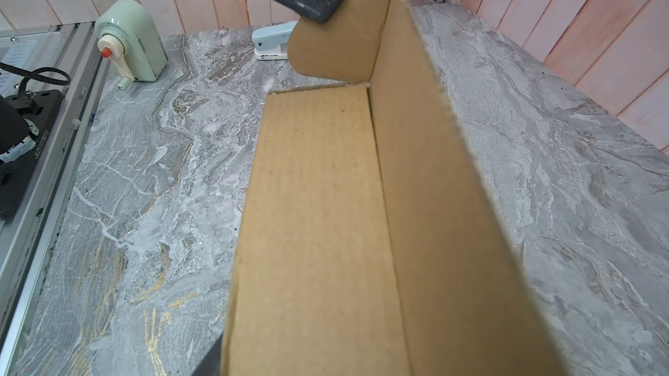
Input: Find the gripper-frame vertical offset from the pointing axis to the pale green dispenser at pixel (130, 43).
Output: The up/down move of the end effector in its own frame that lines it up with the pale green dispenser at pixel (130, 43) is 7.3 centimetres up.
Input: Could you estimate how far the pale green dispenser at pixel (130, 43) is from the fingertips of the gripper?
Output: About 43.8 centimetres from the pale green dispenser at pixel (130, 43).
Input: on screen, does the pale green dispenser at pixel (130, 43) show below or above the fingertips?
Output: In the photo, the pale green dispenser at pixel (130, 43) is above the fingertips.
